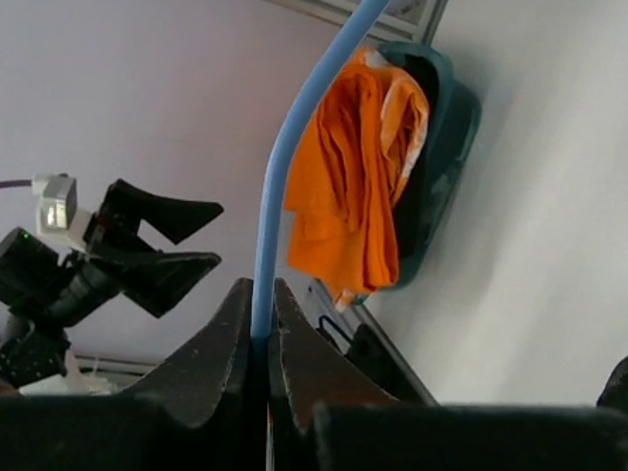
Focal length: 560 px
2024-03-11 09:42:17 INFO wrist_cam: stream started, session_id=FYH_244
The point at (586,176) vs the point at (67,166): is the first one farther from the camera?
No.
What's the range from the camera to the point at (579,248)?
I'd estimate 56.1 cm.
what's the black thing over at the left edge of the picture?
it looks like a black robot gripper with its fingers open.
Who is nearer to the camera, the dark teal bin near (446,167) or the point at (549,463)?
Going with the point at (549,463).
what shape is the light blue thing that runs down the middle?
it's long and thin with a gentle curve.
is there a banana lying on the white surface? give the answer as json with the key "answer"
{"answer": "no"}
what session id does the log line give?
FYH_244
